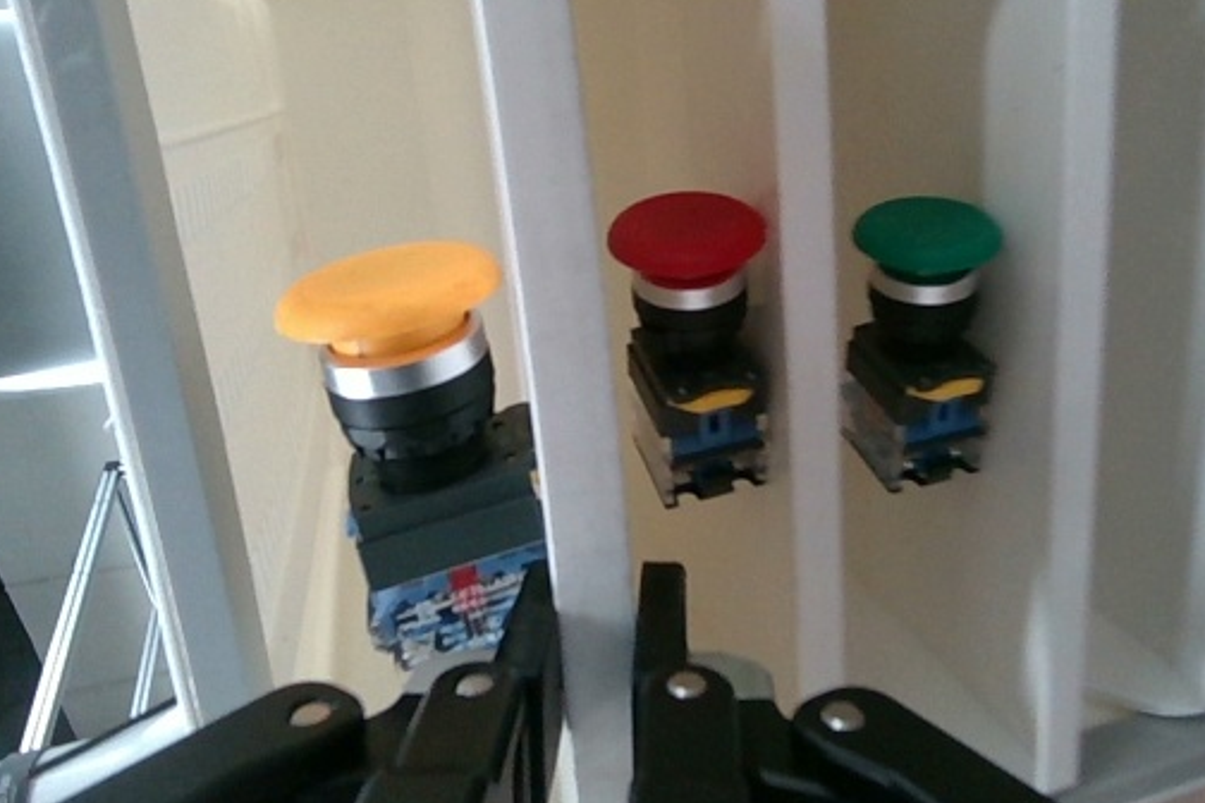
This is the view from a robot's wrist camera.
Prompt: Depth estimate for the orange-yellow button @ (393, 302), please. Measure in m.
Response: 0.195 m.

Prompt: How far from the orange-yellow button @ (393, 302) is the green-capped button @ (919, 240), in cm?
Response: 13.3 cm.

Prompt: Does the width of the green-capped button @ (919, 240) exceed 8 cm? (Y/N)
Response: N.

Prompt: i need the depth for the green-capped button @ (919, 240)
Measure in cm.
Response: 24.2 cm.

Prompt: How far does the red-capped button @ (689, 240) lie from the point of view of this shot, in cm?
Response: 22.1 cm.

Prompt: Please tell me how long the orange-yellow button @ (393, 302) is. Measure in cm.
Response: 4.8 cm.

